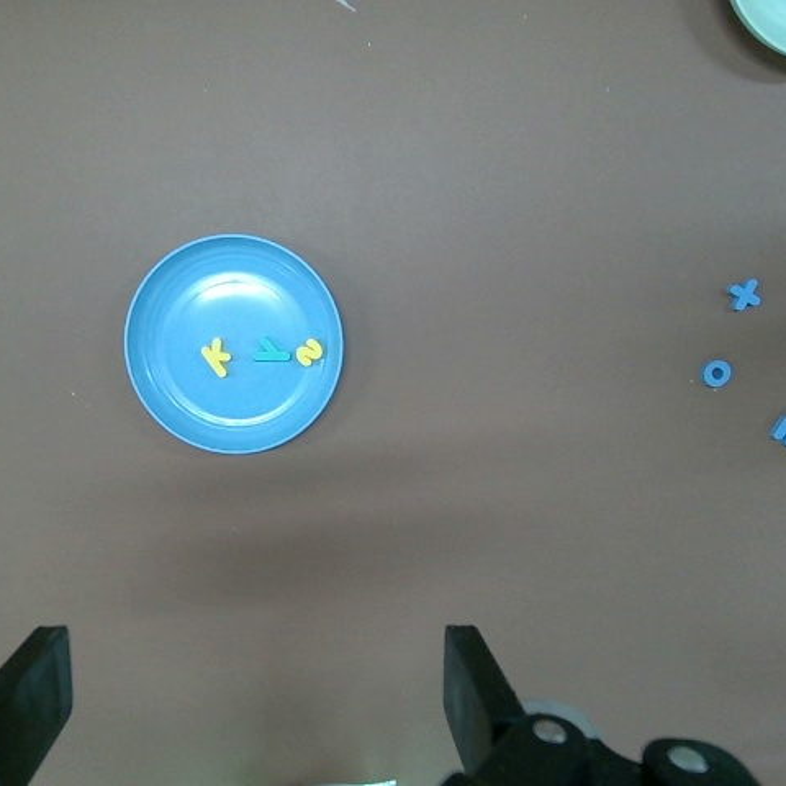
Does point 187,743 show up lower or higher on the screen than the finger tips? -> lower
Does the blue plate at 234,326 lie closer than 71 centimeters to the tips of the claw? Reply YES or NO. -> YES
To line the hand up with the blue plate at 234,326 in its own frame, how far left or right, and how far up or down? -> 5.0 centimeters to the left and 9.2 centimeters up
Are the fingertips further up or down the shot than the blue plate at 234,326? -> down
